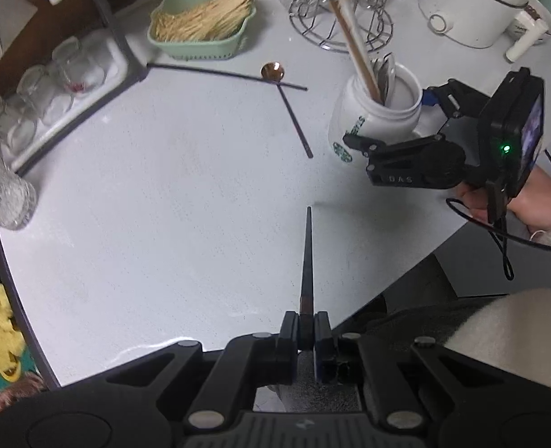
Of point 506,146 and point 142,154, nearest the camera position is point 506,146.
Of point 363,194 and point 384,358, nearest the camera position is point 384,358.
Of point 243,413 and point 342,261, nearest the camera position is point 243,413.
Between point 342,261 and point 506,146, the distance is 0.229 metres.
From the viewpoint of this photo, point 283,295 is 0.372 metres away.
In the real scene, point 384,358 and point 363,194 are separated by 0.334 metres, point to point.
